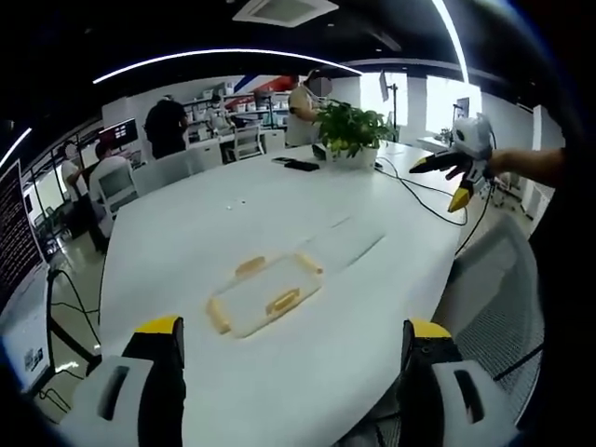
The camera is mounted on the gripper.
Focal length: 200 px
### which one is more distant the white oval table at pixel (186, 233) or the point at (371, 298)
the white oval table at pixel (186, 233)

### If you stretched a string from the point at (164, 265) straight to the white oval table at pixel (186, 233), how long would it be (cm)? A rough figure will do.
13 cm

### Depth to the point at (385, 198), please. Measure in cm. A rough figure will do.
60 cm

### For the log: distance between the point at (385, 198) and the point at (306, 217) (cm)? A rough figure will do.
29 cm

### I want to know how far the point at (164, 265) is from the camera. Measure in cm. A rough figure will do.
38 cm

